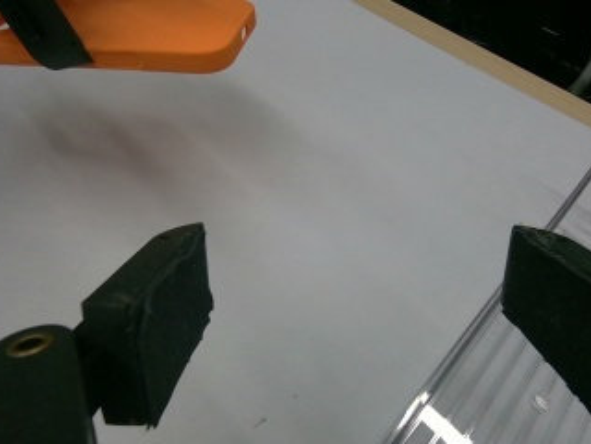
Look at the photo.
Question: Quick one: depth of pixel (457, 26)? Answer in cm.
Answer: Depth: 180.2 cm.

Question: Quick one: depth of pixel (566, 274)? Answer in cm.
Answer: Depth: 7.4 cm.

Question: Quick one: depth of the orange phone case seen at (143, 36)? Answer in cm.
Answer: Depth: 20.3 cm.

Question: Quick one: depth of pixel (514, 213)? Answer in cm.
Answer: Depth: 27.7 cm.

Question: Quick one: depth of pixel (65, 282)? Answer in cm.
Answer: Depth: 21.8 cm.

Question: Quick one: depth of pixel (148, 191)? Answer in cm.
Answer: Depth: 26.3 cm.

